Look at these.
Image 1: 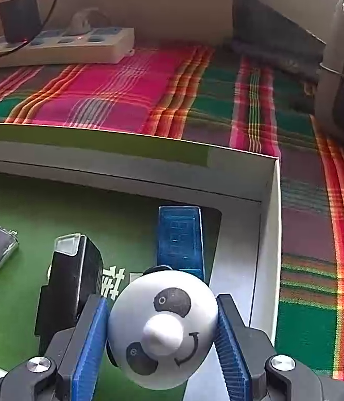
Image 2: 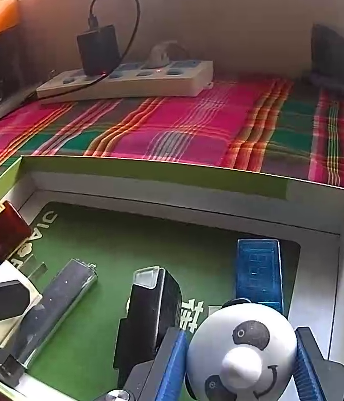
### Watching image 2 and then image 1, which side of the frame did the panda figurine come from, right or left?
right

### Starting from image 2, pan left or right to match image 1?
right

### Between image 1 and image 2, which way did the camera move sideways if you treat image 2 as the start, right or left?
right

